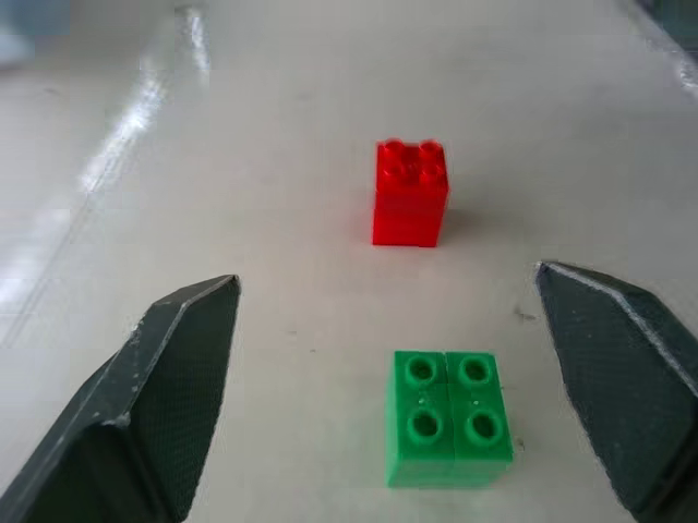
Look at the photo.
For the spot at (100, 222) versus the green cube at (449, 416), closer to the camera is the green cube at (449, 416).
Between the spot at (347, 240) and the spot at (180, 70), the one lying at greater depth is the spot at (180, 70).
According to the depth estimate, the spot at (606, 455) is 7.6 cm from the camera.
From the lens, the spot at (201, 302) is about 7.8 cm away.
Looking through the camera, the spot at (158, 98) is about 25.7 cm away.
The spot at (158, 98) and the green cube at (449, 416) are 24.4 cm apart.
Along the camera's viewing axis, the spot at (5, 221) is 19.3 cm out.
